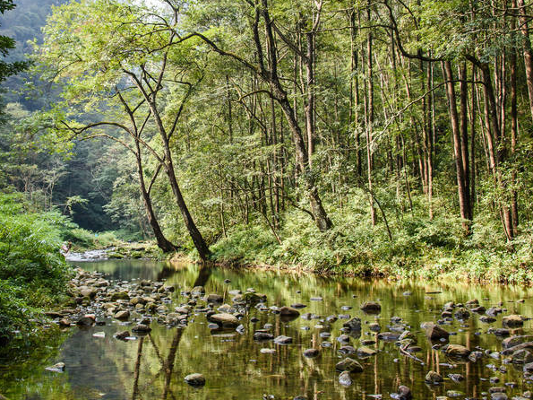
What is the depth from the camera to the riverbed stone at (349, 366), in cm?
551.6
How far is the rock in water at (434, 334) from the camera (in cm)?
677.0
